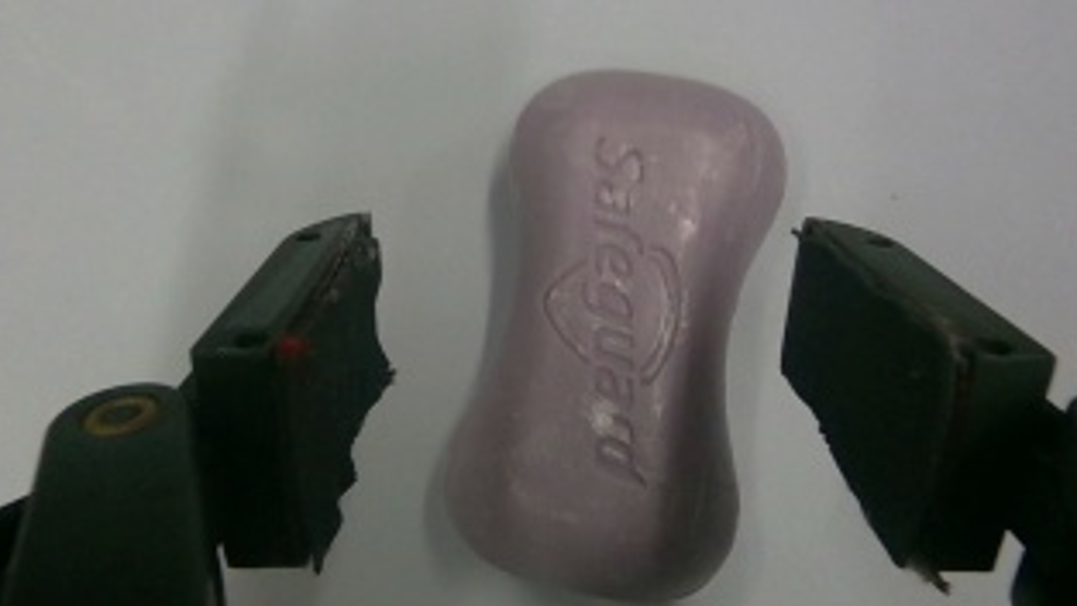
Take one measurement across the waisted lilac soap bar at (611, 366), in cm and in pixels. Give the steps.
True size ≈ 8.9 cm
Opposite edges: (575, 588), (660, 75)
Size in pixels = √((660 − 575)² + (588 − 75)²) = 520 px
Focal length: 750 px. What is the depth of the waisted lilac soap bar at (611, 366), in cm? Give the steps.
Distance from the camera = focal length × true size ÷ size in pixels = 750 × 8.9 ÷ 520 = 12.8 cm
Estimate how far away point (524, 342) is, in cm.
12.7
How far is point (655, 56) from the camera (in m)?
0.165
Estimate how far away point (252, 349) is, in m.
0.070
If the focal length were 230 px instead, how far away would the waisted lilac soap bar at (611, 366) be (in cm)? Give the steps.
Distance from the camera = focal length × true size ÷ size in pixels = 230 × 8.9 ÷ 520 = 3.9 cm
